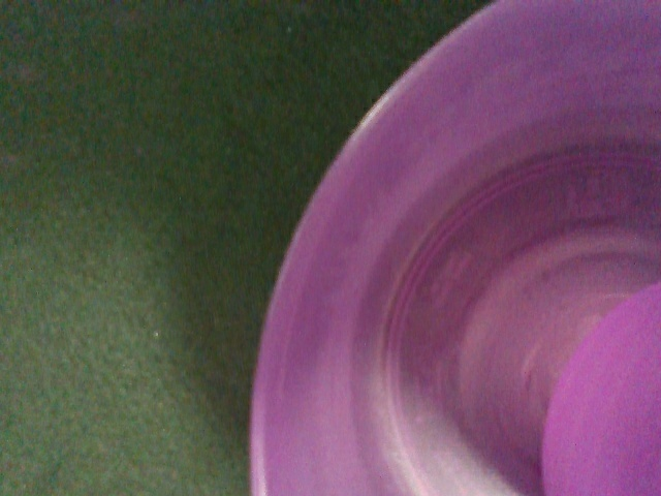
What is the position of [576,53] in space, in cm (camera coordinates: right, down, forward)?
(3.5, -2.8, 9.1)

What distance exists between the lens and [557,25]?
0.270 ft

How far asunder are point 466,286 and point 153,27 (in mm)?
77

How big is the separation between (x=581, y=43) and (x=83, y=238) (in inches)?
3.64

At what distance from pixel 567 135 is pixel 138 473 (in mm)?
101

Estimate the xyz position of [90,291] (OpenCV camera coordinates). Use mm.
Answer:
(-46, 8, 121)

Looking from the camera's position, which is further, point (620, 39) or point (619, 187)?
point (619, 187)

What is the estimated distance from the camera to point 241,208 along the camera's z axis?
0.394ft

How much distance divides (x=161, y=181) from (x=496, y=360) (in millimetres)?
72

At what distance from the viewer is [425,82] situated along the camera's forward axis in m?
0.080

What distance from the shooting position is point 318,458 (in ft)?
0.305

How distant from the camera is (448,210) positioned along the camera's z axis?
0.115 m

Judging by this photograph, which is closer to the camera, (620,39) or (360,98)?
(620,39)

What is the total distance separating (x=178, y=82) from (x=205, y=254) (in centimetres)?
3.3

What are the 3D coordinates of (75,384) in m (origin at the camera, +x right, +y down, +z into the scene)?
(-0.049, 0.026, 0.121)

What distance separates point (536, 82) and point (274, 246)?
2.15 inches

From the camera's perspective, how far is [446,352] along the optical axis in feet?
0.385

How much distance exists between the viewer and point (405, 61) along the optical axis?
0.120 m

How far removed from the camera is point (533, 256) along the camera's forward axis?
11.7 centimetres

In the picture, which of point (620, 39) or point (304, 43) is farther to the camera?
point (304, 43)

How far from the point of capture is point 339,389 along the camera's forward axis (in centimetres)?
10.6
